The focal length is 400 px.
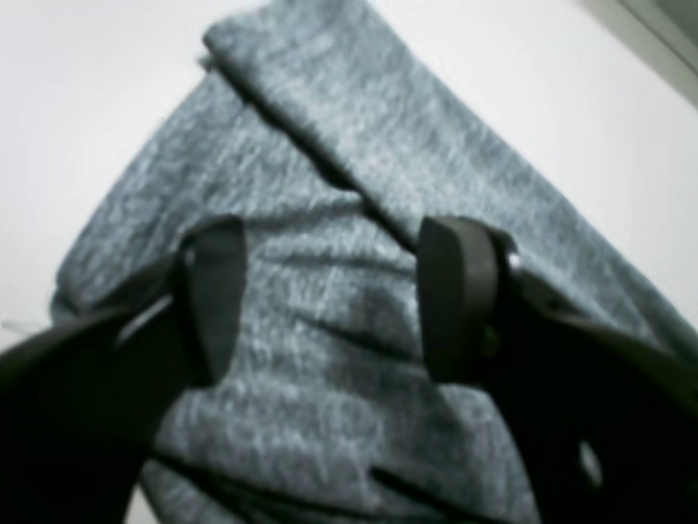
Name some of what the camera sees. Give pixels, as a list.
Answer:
- folded band (371, 124)

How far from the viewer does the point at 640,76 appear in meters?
0.255

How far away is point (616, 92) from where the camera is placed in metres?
0.235

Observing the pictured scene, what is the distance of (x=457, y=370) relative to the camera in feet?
0.296

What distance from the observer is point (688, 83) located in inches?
11.10

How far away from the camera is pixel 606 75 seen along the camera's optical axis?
0.236 meters

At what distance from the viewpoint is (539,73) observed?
20.9cm

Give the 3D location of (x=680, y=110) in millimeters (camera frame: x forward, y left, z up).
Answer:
(263, -215, 98)

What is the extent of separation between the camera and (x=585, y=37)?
24.1cm

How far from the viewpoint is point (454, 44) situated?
0.191m
